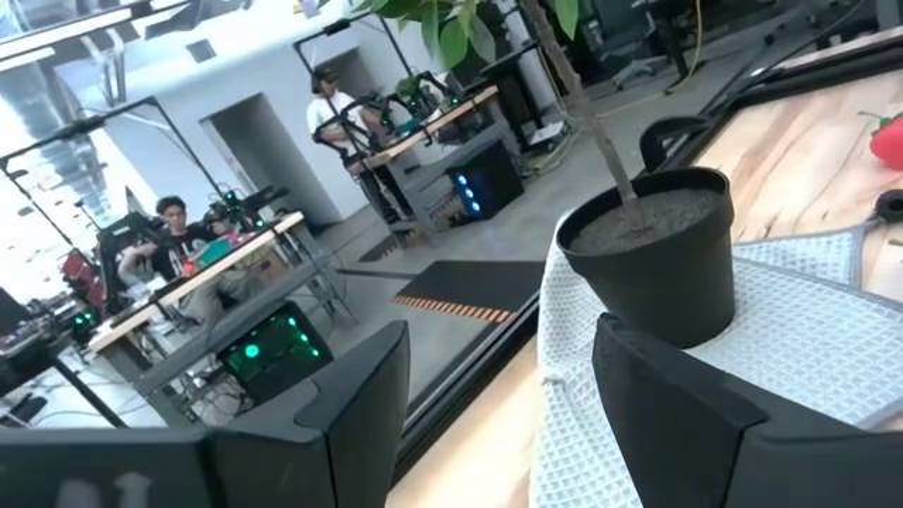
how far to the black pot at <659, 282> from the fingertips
8.8 inches
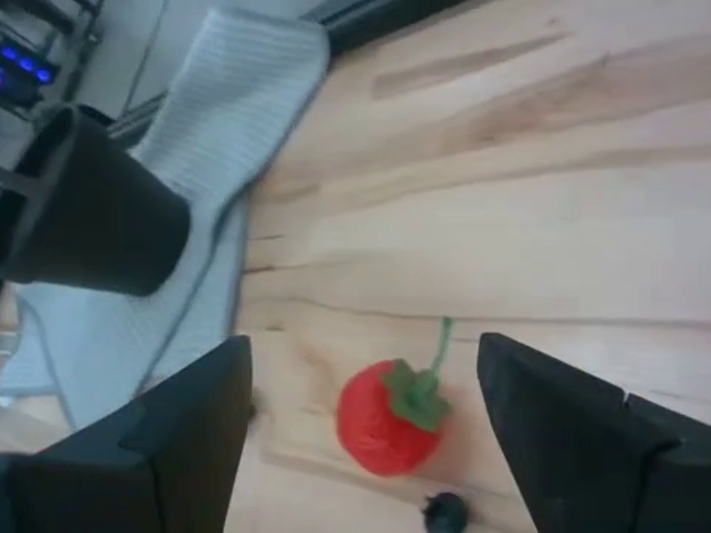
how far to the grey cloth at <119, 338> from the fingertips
11.6 inches
